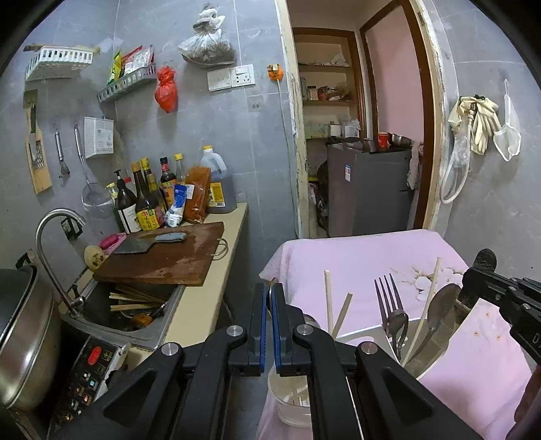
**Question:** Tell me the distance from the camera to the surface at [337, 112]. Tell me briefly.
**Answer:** Close to 176.7 cm.

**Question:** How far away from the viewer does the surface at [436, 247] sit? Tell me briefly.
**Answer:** 43.4 cm or so.

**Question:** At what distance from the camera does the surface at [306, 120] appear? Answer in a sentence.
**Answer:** The camera is 182.0 cm from the surface at [306, 120].

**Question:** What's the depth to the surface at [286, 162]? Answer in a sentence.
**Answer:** It's 75.4 cm away.

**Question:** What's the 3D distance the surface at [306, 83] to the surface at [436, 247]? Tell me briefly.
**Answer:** Straight line: 193.4 cm.

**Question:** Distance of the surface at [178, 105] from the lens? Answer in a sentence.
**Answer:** The camera is 62.8 cm from the surface at [178, 105].

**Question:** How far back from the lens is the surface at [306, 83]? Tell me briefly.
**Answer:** Estimated at 161.5 cm.

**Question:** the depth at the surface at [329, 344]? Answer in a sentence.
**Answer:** That's 7.0 cm.

